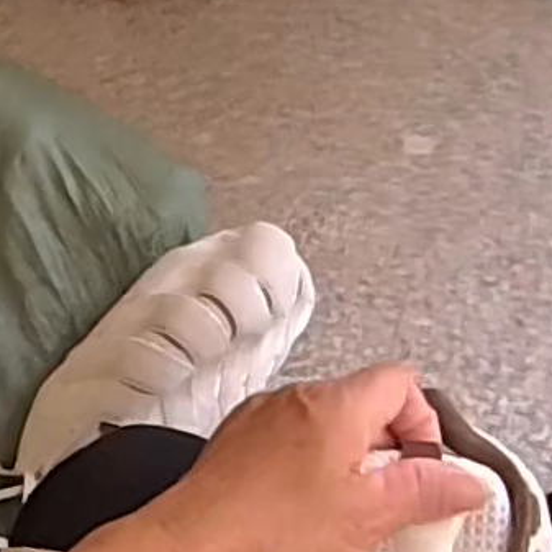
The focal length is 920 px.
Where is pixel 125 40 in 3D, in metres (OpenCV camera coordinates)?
(-0.203, -0.318, 1.204)

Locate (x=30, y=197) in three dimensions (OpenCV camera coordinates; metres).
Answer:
(-0.232, -0.074, 0.851)

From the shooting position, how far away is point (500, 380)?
3.014 feet

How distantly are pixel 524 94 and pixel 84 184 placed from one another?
558 mm

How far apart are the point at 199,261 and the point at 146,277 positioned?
5.6 centimetres

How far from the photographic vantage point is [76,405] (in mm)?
753

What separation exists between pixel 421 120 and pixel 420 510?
800 millimetres

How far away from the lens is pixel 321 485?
1.065ft

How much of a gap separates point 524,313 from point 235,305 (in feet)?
1.038

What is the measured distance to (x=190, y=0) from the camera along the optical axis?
1.237 metres

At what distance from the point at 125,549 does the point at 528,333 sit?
690mm

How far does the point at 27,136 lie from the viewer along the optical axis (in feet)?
2.778

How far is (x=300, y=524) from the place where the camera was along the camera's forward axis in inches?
12.55

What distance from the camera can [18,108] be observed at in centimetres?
85.2

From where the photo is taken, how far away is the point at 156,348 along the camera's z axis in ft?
2.427

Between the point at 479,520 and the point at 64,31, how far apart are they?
1014 mm

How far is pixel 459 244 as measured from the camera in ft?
3.253

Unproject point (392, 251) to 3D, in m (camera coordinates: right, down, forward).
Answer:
(0.122, -0.028, 1.004)

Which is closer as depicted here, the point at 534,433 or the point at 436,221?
the point at 534,433
